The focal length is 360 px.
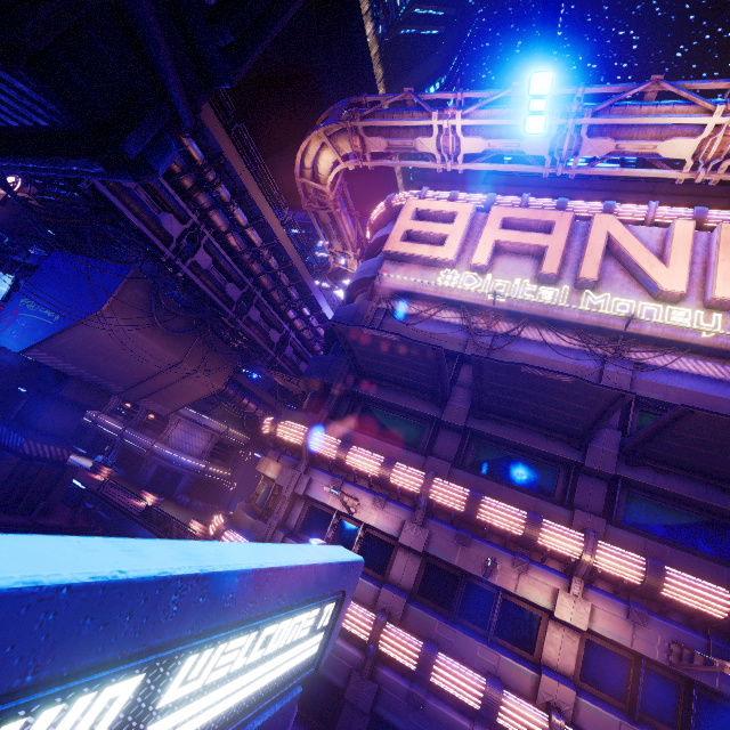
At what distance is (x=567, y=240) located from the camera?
1455cm

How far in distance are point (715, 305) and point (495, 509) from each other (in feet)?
33.3

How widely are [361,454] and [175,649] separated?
497 inches

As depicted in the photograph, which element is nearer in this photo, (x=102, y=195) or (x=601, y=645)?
(x=601, y=645)

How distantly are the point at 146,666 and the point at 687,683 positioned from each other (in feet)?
49.1

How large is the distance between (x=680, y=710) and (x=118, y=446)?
155 ft

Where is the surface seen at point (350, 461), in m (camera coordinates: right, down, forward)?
(-0.54, 3.65, 13.81)

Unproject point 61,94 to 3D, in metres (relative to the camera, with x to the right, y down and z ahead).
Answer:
(-1.34, -1.20, 1.61)

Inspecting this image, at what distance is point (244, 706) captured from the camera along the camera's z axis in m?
2.04

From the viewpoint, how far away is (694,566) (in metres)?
10.6

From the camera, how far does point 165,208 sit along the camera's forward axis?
659 inches

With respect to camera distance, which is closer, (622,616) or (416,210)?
(622,616)

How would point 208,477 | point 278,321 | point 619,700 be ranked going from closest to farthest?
point 619,700 → point 278,321 → point 208,477

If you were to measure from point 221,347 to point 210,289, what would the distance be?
6.56m

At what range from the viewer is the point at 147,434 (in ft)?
132

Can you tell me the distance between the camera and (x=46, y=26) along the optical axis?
136cm

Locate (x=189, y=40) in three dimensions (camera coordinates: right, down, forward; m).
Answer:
(-1.03, -1.92, 2.15)

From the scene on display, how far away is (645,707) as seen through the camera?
33.2 feet

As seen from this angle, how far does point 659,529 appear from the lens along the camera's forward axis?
11.7 metres

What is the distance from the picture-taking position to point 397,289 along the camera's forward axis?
1664 centimetres

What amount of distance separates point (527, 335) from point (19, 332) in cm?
2481

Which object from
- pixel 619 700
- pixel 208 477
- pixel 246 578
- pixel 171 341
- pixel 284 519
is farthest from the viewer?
pixel 208 477
